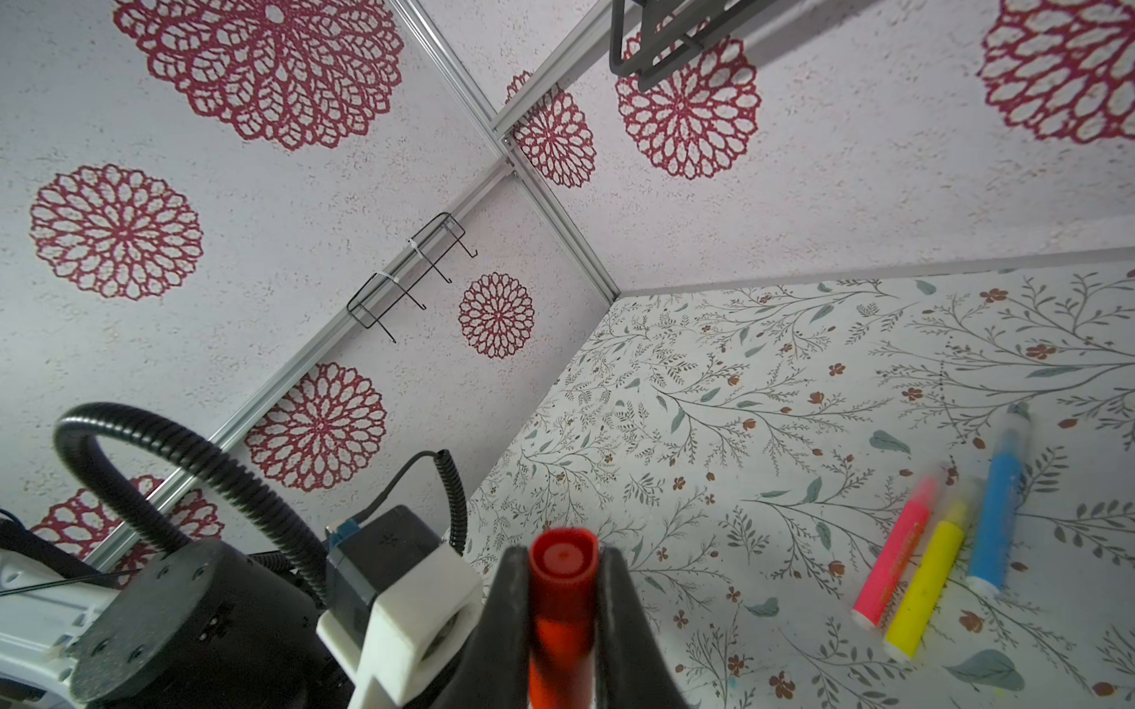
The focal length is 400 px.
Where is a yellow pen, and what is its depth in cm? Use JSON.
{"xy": [904, 633], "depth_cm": 26.6}
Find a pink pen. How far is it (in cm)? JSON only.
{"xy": [904, 537], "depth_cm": 30.0}
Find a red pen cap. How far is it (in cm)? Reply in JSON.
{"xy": [565, 550], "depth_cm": 8.3}
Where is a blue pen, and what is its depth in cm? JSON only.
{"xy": [1007, 466], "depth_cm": 29.0}
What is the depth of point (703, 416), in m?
0.52
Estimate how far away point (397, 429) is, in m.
0.75
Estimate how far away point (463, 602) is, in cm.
13.0
